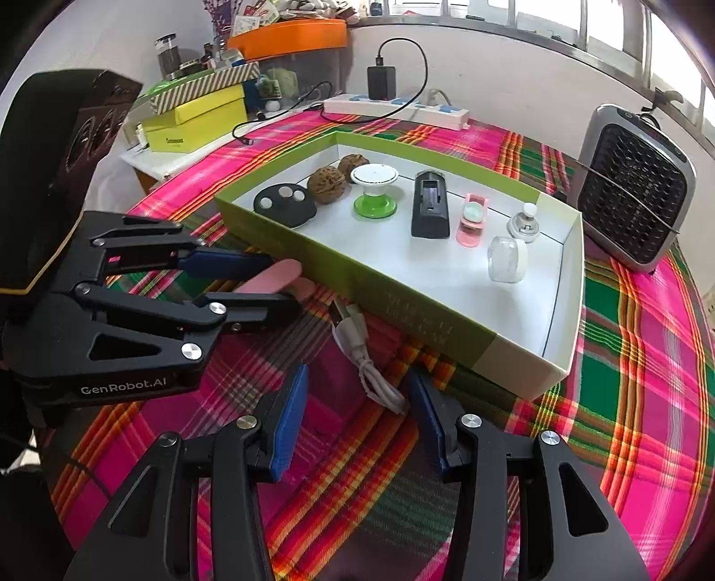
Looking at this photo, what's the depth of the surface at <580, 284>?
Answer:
10.9 centimetres
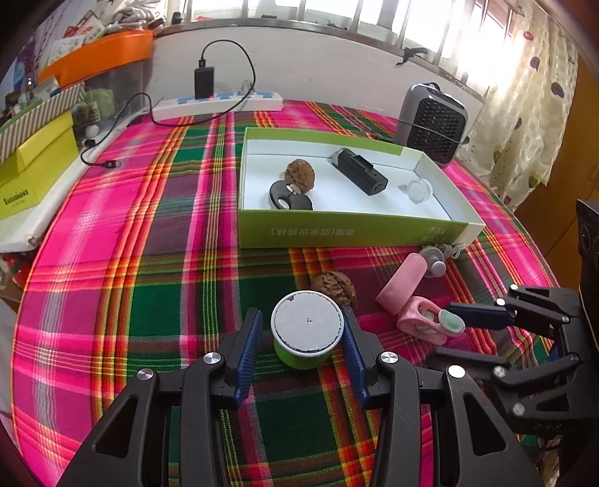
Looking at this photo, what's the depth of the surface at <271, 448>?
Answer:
8.5 centimetres
